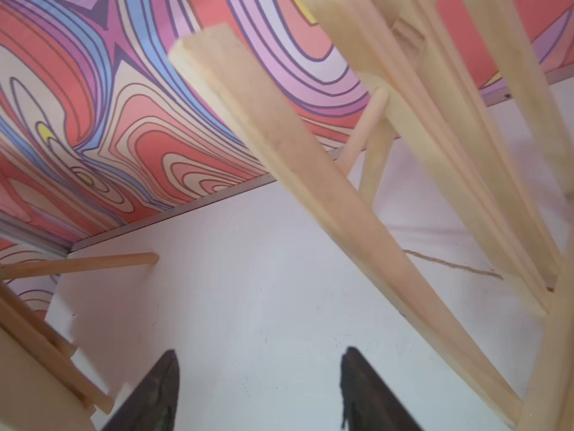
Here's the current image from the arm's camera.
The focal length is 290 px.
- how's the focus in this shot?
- the wooden pieces and the patterned backdrop are fairly clear, but the gripper tips look blurry.
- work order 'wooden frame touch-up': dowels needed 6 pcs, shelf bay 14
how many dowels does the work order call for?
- the work order calls for 6 pcs.
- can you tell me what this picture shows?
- pale wooden bars and legs stand over a plain whitish surface, with a colorful swirly patterned backdrop behind them and two dark gripper fingertips at the bottom edge.
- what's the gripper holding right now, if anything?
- nothing
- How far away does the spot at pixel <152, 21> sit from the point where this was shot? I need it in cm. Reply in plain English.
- It's roughly 32.1 centimeters from the lens.
